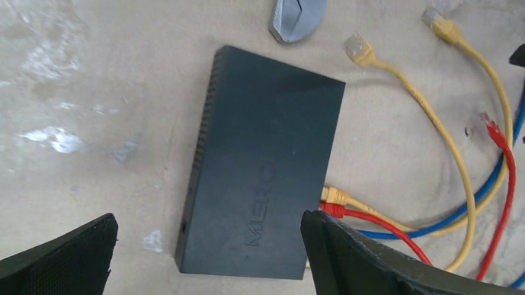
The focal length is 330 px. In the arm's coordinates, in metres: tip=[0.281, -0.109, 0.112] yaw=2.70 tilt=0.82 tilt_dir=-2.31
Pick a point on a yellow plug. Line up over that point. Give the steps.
Yellow plug: pixel (442, 24)
Where the gripper would land: (179, 186)
Offset right in the image ≈ 0.238 m
Offset up in the image ≈ 0.142 m
Image right, in the arm's axes = (cos(yaw), sin(yaw)) = (cos(2.70), sin(2.70)) = (-0.904, 0.427)
Image up, in the arm's axes = (-sin(yaw), cos(yaw)) = (-0.427, -0.904)
Move = offset right · image right + offset up · image up = 0.238 · (-0.904, 0.427) + 0.142 · (-0.427, -0.904) = (-0.276, -0.027) m
Target = tip + move = (0.281, -0.109) + (-0.276, -0.027) = (0.005, -0.136) m
Length of the move = √((-0.276)² + (-0.027)²) = 0.277 m
Lined up before the move (within 0.02 m)? 0.277 ≥ 0.02, so no
